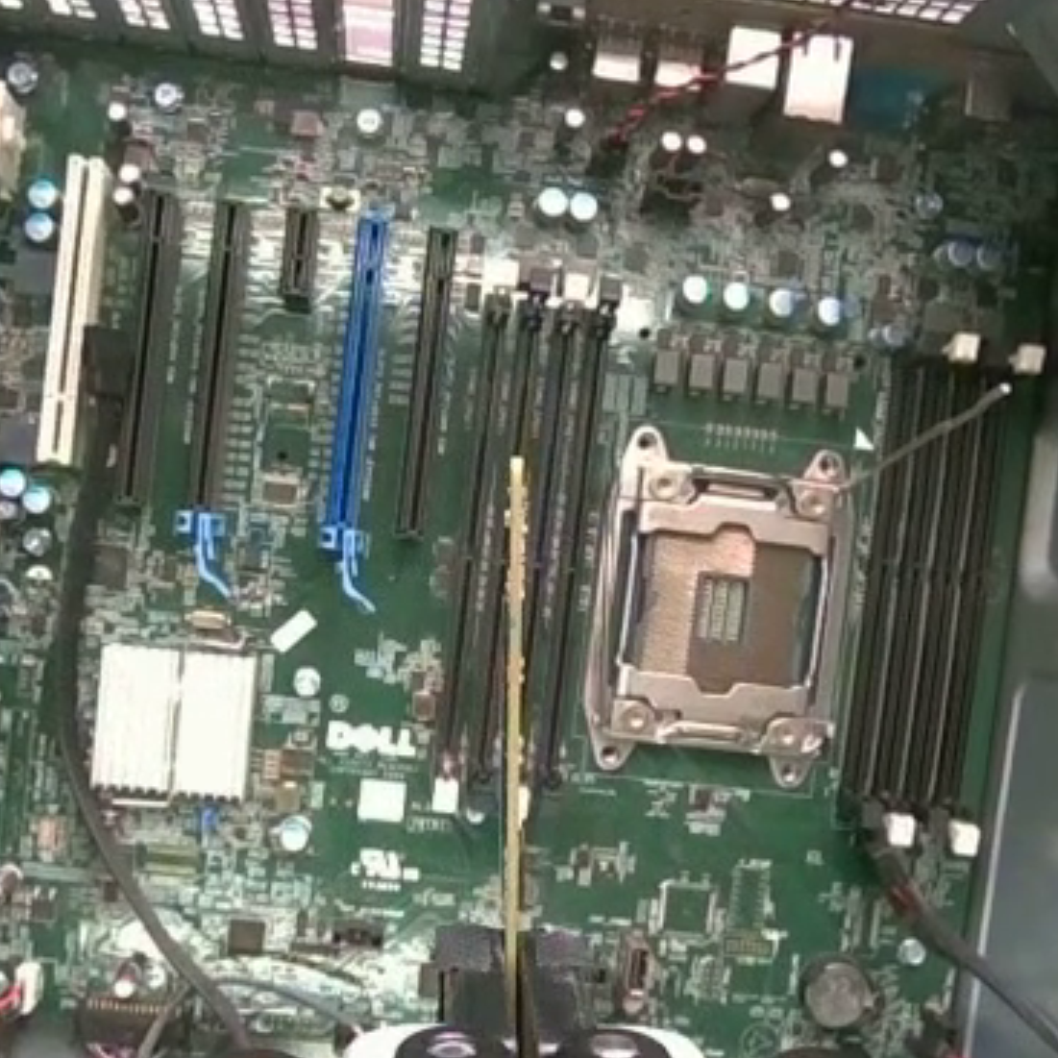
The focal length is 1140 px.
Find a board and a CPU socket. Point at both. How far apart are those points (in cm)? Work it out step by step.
Board: pixel (678, 851), depth ≈ 34.7 cm
CPU socket: pixel (725, 563), depth ≈ 34.1 cm
Offset across the image ≈ 8.9 cm
Depth offset = 34.7 - 34.1 = 0.6 cm
Distance = sqrt(offset across the image^2 + depth offset^2) = sqrt(8.9^2 + 0.6^2) = 8.9 cm
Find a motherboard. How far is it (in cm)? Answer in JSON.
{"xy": [379, 289], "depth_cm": 33.0}
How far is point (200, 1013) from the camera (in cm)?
33.7
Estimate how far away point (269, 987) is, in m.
0.337
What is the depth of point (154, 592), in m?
0.334
